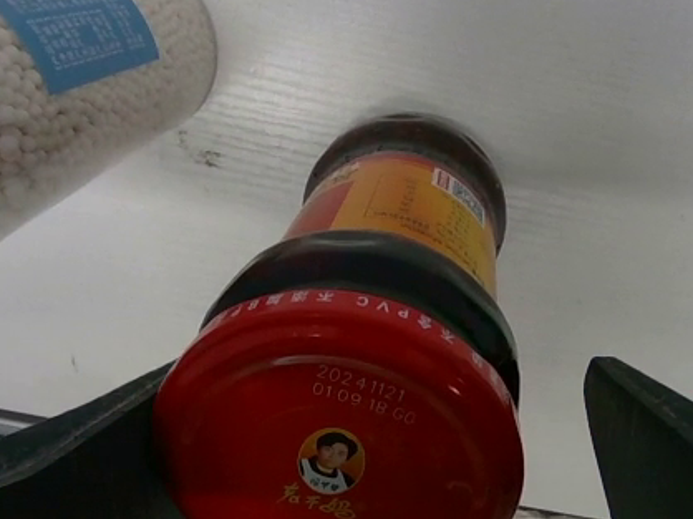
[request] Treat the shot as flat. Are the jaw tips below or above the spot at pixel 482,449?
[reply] above
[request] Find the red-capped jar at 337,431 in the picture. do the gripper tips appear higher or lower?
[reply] higher
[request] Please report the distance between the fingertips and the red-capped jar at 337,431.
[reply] 4.5cm
